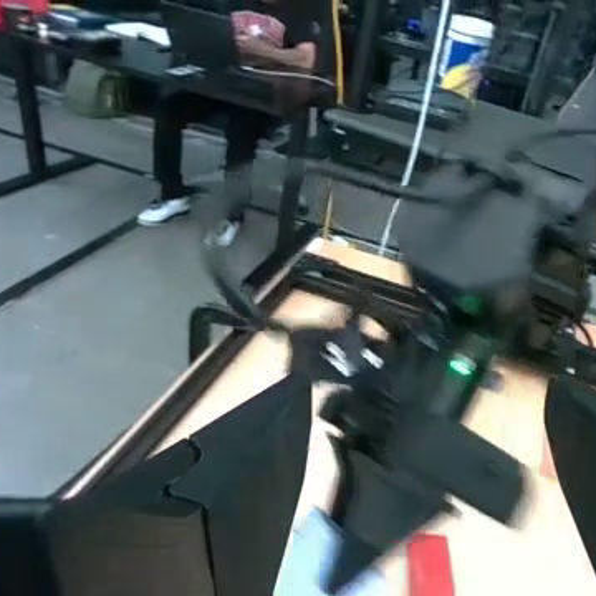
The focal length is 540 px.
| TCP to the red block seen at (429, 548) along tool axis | 28cm |
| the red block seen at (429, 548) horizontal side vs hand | right |
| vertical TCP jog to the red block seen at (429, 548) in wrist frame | down: 32cm |
